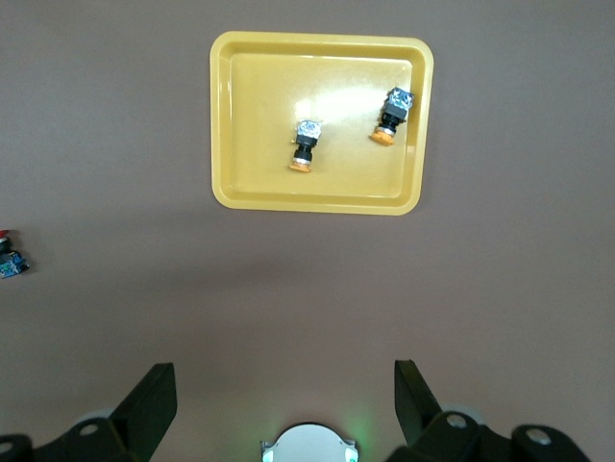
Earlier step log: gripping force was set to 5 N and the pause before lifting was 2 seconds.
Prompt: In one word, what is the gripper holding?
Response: Nothing

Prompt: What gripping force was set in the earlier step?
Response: The gripping force was set to 5 N.

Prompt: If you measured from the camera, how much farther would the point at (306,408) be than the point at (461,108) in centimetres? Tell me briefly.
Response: That's about 13 centimeters.

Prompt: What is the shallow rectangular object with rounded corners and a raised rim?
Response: It is a tray.

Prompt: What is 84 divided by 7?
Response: It is 12

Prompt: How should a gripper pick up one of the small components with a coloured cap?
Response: Gently, by its sides

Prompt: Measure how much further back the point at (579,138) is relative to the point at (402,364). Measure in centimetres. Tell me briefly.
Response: Roughly 44 centimeters farther from the camera.

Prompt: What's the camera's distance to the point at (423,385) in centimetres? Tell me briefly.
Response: The depth is 13 centimeters.

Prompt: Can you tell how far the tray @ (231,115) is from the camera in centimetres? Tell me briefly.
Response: Its depth is about 59 centimeters.

